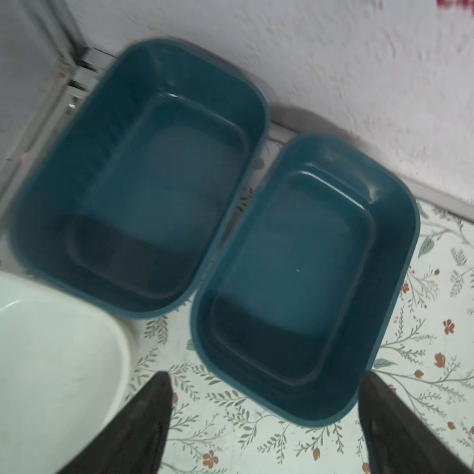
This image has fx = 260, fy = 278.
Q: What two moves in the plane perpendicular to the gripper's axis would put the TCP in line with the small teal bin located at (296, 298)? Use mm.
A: Move the gripper 32 mm right and 112 mm down.
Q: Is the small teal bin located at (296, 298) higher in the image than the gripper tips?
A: Yes.
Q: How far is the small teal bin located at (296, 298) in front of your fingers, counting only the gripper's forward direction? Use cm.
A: It's 18.0 cm.
